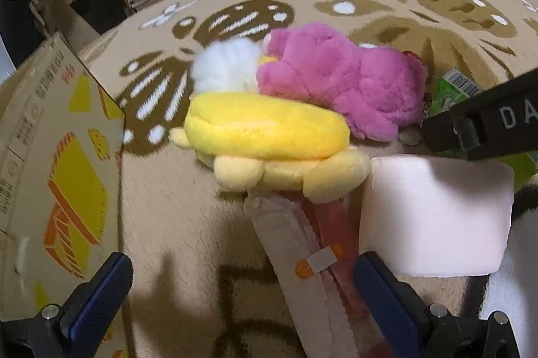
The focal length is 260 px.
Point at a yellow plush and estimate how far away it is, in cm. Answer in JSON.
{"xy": [258, 141], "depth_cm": 9.2}
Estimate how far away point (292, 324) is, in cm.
12.1
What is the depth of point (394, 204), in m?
0.094
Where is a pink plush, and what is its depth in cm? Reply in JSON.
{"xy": [376, 88], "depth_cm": 13.1}
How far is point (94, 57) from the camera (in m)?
0.404
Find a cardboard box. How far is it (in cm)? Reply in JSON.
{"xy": [37, 167], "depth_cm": 11.0}
